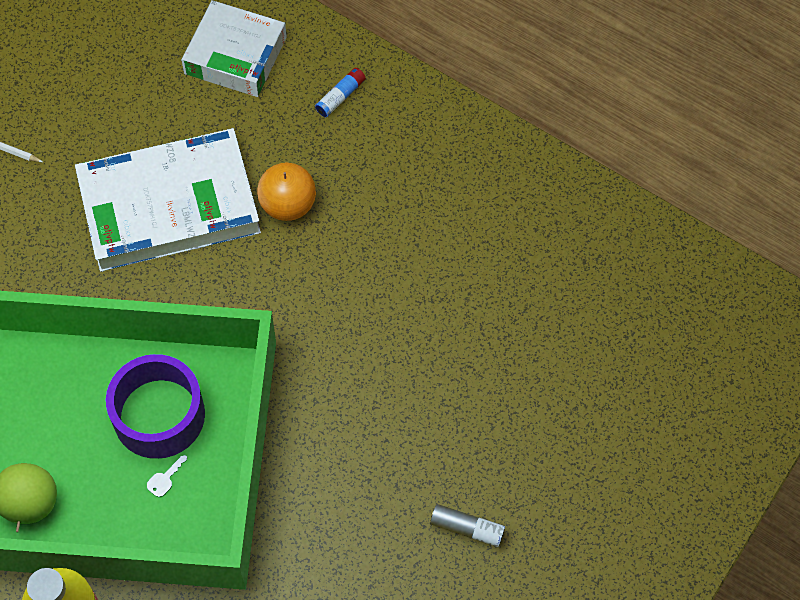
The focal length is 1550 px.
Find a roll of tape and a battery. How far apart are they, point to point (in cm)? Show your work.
Roll of tape: at (144, 375), depth ≈ 155.0 cm
Battery: at (467, 525), depth ≈ 148.9 cm
Difference across the image ≈ 35.0 cm
Depth difference = 155.0 - 148.9 = 6.1 cm
Distance = sqrt(difference across the image^2 + depth difference^2) = sqrt(35.0^2 + 6.1^2) = 35.5 cm
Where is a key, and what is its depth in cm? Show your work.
Pixel: (164, 479)
Opposite edges: (152, 492), (186, 458)
Span in the image = sqrt((186 - 152)^2 + (492 - 458)^2) = 48 px
Real span ≈ 4.6 cm
Depth = focal length * real span / span in the image = 1550 * 4.6 / 48 = 148.5 cm
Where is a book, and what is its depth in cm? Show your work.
Pixel: (167, 199)
Opposite edges: (87, 218), (247, 181)
Span in the image = sqrt((247 - 87)^2 + (218 - 181)^2) = 164 px
Real span ≈ 17.1 cm
Depth = focal length * real span / span in the image = 1550 * 17.1 / 164 = 161.6 cm
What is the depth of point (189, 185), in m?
1.641
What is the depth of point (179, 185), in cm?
164.1
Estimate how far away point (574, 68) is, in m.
2.701
